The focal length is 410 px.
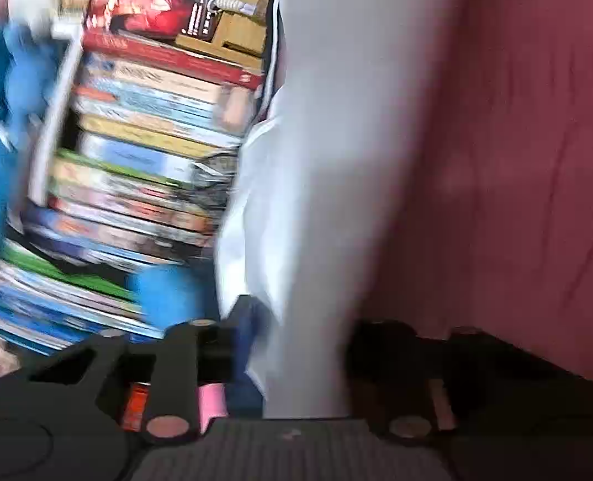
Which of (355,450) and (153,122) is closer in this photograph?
(355,450)

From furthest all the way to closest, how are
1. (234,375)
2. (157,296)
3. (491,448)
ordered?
1. (157,296)
2. (234,375)
3. (491,448)

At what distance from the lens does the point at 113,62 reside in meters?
0.391

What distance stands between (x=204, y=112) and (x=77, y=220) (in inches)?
7.18

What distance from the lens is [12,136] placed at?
1.248 ft

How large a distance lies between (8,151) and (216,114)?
0.811 ft

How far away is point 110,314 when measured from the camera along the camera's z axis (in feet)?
1.301

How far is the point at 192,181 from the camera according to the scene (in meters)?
0.434

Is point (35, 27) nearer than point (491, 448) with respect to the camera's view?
No

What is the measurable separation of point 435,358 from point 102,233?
403 mm

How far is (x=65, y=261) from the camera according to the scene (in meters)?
0.392

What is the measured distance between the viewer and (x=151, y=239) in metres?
0.423

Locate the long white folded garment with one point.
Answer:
[348, 70]

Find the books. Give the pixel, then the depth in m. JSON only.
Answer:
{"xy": [160, 137], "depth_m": 0.430}

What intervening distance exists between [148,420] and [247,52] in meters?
0.406

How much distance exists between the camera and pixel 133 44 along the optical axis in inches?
14.65

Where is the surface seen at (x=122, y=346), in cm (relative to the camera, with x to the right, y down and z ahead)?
(-4.0, 2.5, 8.9)

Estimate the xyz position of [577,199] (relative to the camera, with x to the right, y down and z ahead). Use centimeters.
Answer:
(6.4, -0.8, 7.8)

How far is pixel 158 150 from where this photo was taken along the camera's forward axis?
43.4 centimetres
